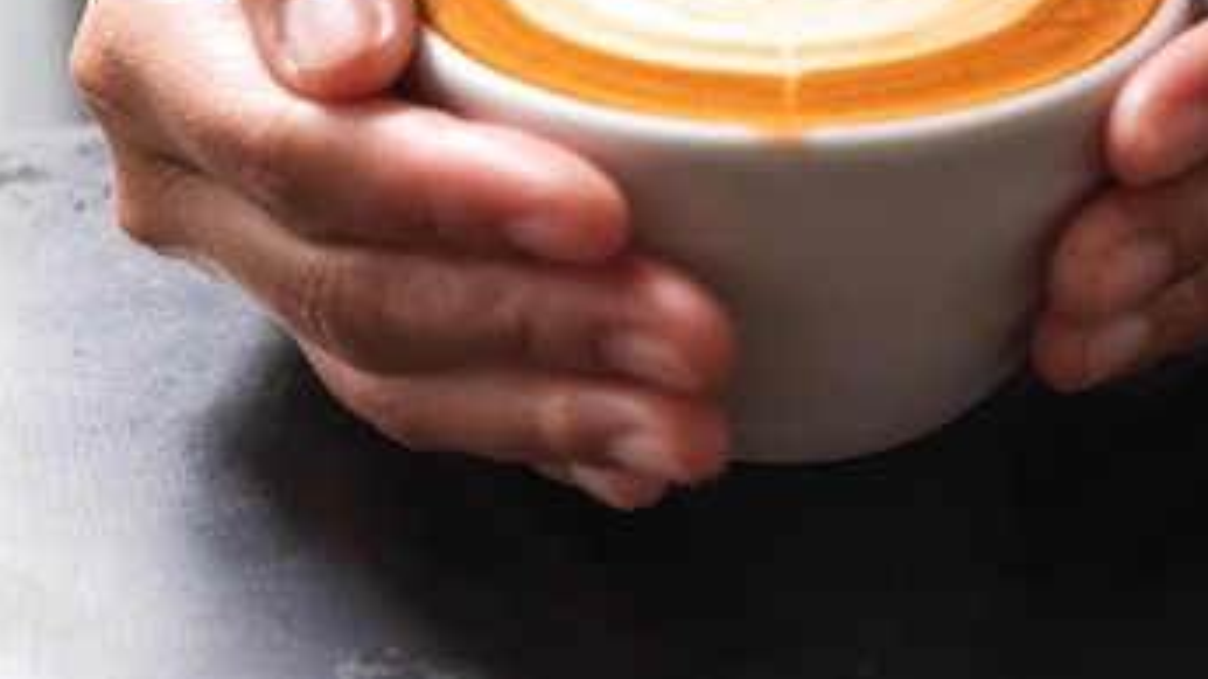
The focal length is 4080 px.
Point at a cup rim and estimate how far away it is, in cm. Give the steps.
Pixel: (852, 127)
Endpoints: (418, 22), (1195, 1)
Apparent size = sqrt((1195 - 418)^2 + (22 - 1)^2) = 777 px
Physical size ≈ 10.1 cm
Distance = focal length * physical size / apparent size = 4080 * 10.1 / 777 = 53.0 cm
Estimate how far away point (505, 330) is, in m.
0.52
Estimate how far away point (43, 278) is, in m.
0.59
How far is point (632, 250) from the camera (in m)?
0.52
